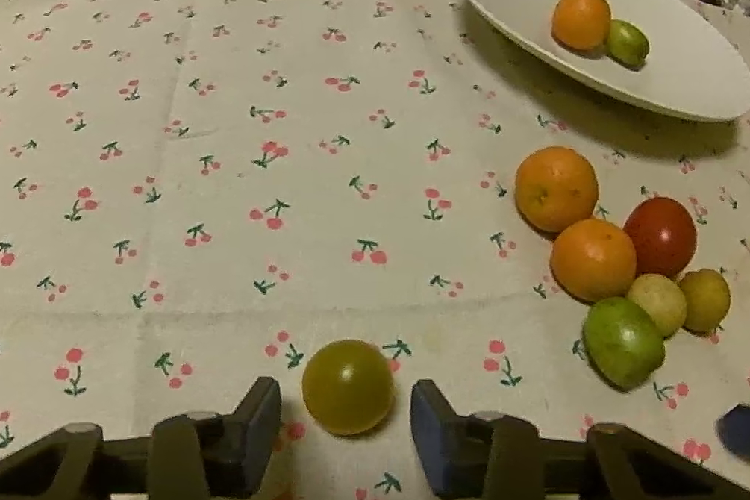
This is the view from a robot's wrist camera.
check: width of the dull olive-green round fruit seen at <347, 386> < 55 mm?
Yes.

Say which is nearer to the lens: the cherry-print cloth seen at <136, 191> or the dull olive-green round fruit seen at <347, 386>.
It's the dull olive-green round fruit.

